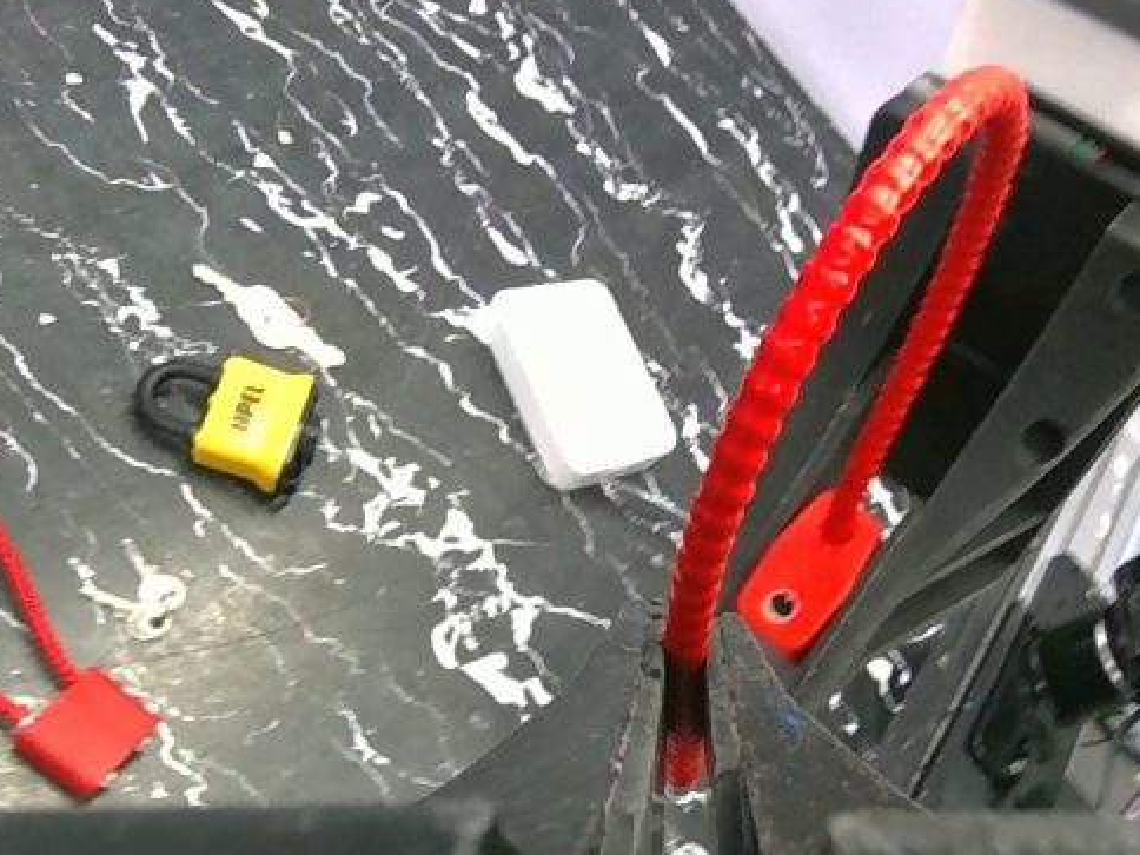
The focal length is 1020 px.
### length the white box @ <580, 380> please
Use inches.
4.3 in

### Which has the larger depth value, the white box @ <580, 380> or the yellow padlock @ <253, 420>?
The white box

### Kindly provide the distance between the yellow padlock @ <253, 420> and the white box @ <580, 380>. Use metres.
0.164 m

